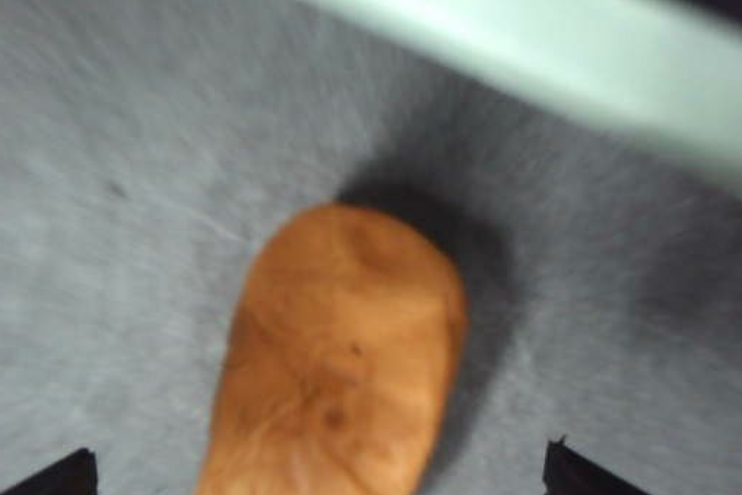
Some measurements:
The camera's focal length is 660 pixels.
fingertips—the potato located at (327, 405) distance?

The potato located at (327, 405) is 0.012 meters away.

